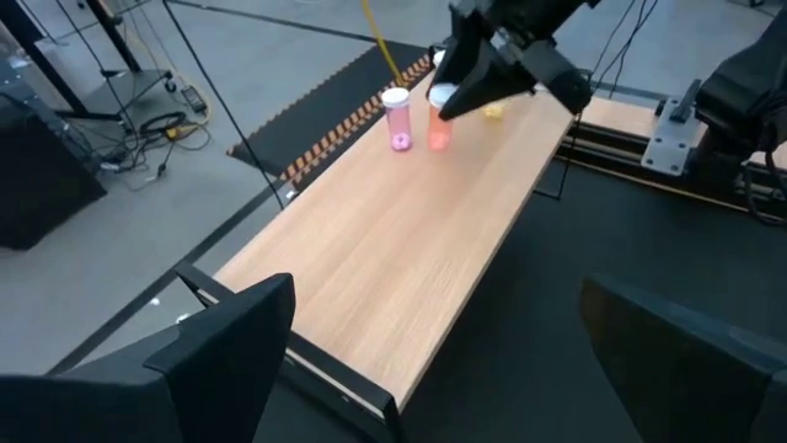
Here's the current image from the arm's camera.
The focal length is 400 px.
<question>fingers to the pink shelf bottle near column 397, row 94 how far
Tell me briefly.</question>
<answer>Close to 31.5 cm.</answer>
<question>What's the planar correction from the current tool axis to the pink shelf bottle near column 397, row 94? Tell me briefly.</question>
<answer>It's 1.0 cm left and 4.3 cm up.</answer>
